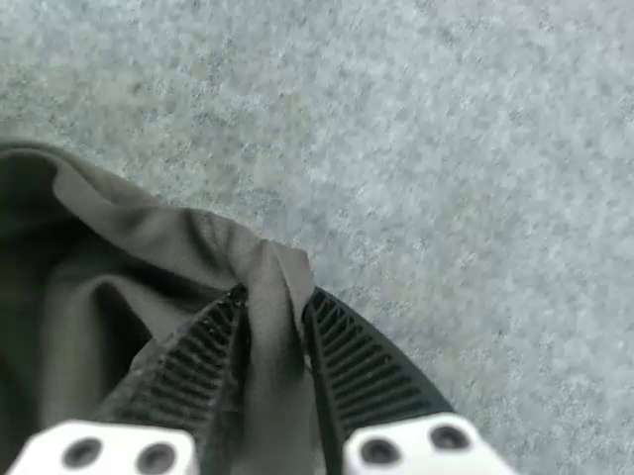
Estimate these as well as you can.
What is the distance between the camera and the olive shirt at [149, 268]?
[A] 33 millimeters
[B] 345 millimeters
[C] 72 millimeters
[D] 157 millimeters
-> [D]
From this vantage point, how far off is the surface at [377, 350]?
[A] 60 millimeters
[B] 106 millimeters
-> [B]
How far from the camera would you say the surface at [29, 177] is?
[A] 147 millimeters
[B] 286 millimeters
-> [A]
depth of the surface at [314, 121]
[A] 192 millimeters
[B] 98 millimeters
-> [A]
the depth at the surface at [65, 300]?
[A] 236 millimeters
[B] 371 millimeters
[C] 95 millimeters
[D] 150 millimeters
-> [D]
